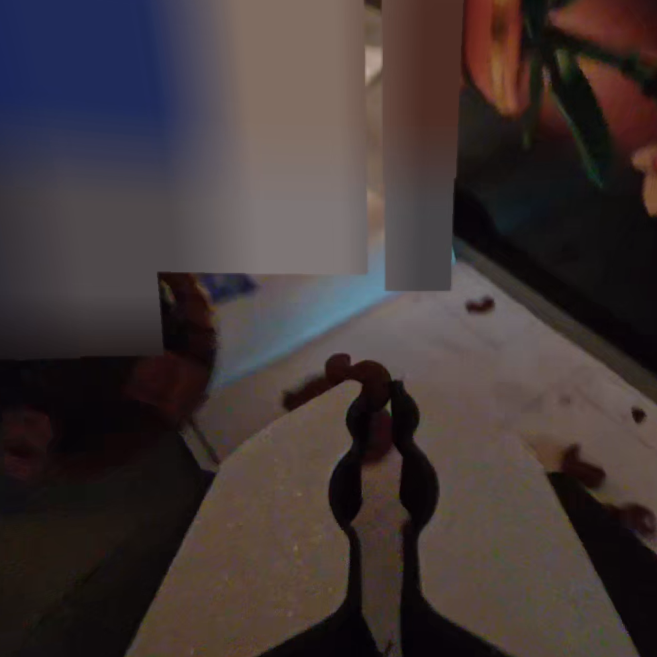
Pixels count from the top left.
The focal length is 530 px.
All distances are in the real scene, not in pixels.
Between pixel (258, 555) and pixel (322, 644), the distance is 1.7 cm.
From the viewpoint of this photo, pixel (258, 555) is 7.5 cm away.
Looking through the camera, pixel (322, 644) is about 6.2 cm away.
